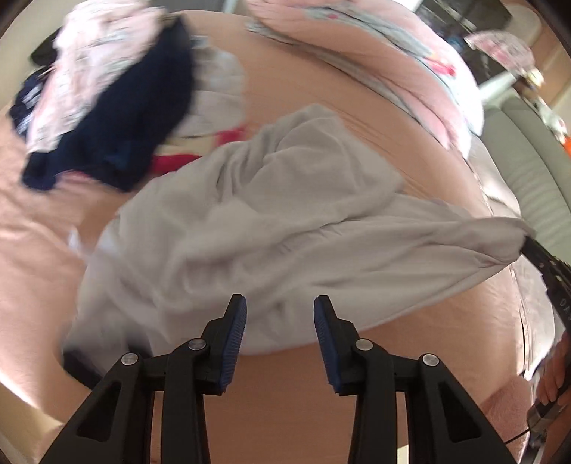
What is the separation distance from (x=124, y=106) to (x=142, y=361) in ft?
0.747

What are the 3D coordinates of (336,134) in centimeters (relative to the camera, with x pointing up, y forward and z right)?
(8.6, 18.7, 4.5)

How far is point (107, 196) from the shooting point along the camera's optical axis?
0.177 m

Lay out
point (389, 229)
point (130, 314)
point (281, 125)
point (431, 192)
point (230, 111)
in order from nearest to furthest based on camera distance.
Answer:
point (130, 314) → point (389, 229) → point (281, 125) → point (230, 111) → point (431, 192)

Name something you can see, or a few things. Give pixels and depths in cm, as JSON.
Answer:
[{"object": "crumpled light grey garment", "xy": [267, 224], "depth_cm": 15.0}, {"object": "pink bed sheet", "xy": [282, 82], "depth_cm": 40.3}]

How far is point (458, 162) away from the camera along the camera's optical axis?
2.145 ft

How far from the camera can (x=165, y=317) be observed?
121mm

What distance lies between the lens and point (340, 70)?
0.600 metres

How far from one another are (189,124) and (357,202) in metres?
0.187

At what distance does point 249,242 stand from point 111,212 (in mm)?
146

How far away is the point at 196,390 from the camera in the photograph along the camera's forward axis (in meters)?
0.050

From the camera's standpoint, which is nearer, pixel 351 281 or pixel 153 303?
pixel 153 303

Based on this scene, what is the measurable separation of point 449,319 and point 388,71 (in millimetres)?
663

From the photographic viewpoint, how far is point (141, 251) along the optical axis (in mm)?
133

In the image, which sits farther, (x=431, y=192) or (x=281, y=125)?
(x=431, y=192)

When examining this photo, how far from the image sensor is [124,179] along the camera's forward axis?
0.596 ft

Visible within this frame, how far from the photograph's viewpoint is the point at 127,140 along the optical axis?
17.5 cm

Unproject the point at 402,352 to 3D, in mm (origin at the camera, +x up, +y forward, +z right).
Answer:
(-137, 214, 136)
